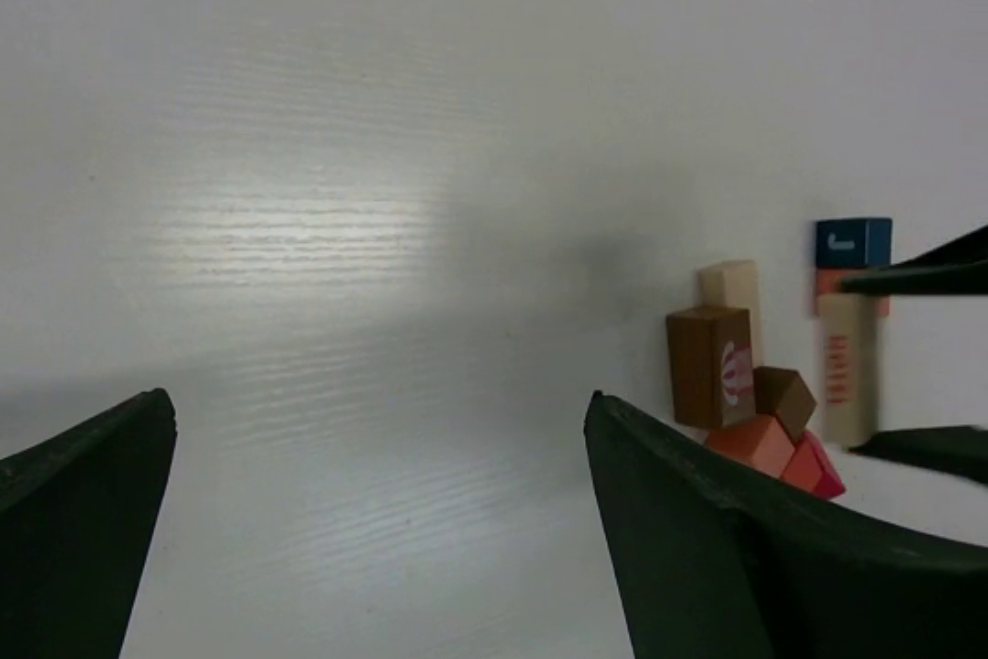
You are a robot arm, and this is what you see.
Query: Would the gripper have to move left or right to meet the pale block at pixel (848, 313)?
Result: right
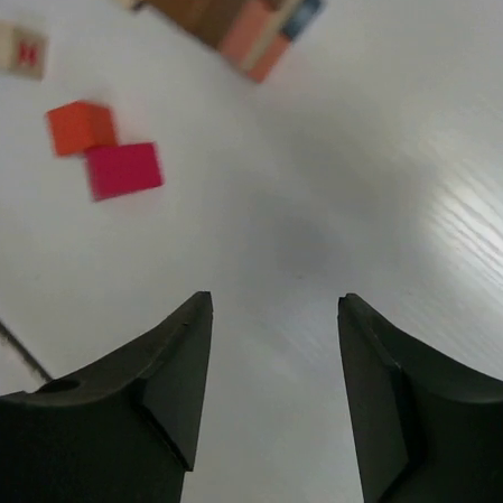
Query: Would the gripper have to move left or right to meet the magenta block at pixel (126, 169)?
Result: left
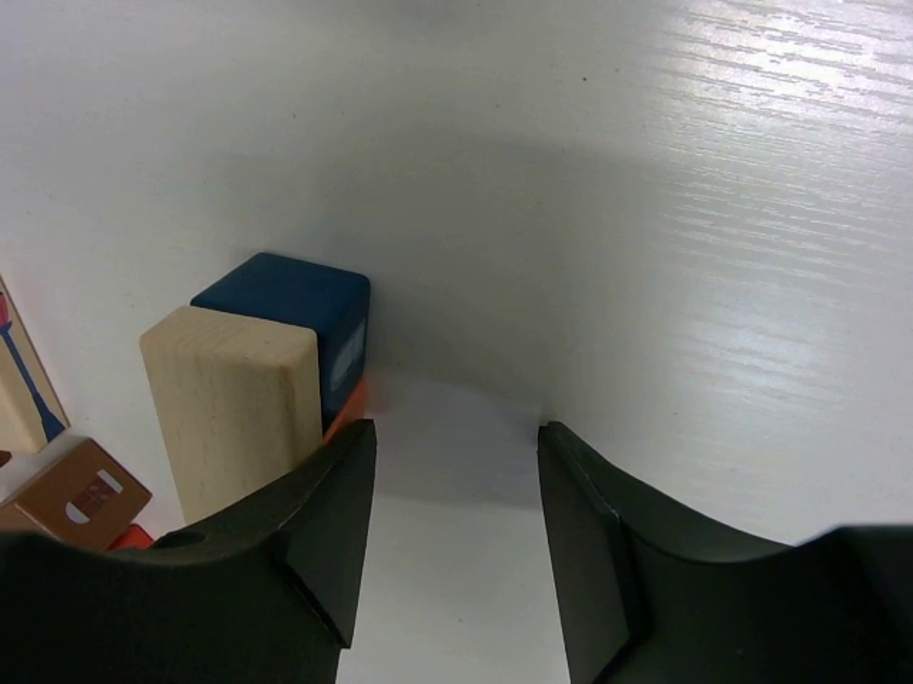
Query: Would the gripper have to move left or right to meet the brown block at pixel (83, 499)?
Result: left
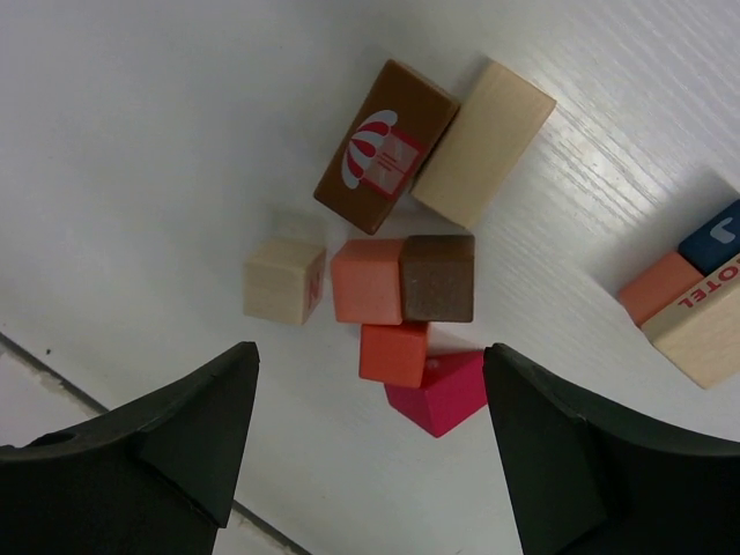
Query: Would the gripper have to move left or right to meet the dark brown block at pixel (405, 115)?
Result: right
